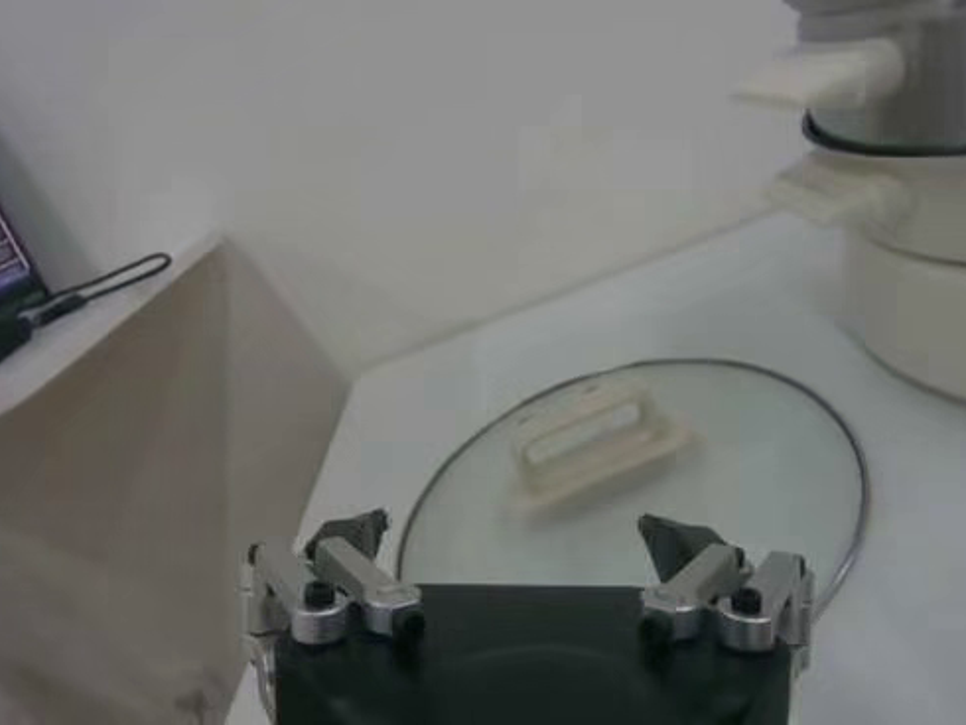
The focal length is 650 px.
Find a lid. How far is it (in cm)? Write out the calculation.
Position in the image: (694, 442)
Edges: (446, 464), (865, 489)
Span in the image = √((865 − 446)² + (489 − 464)²) = 420 px
Physical span ≈ 27.3 cm
Depth = focal length × physical span / span in the image = 650 × 27.3 / 420 = 42.2 cm
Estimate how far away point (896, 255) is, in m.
0.334
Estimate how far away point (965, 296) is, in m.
0.306
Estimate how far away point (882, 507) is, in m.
0.318
